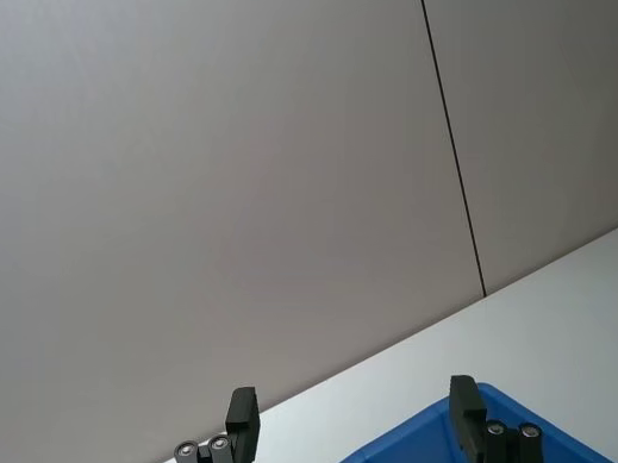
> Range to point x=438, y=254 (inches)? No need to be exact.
Approximately 25in
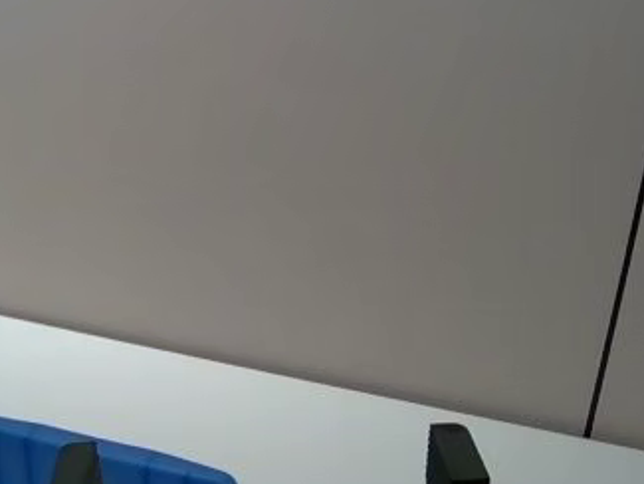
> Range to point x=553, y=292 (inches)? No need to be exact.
Approximately 22in
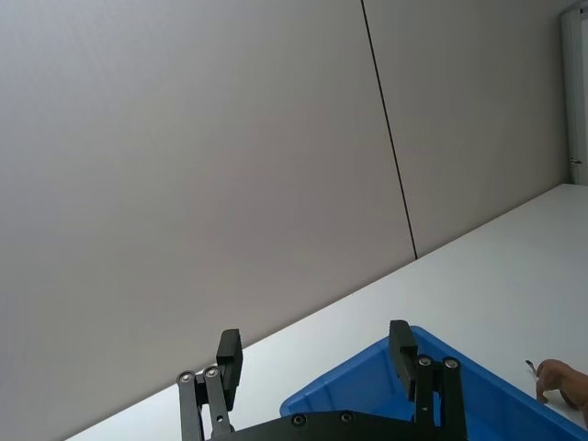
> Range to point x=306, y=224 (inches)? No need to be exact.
Approximately 23in
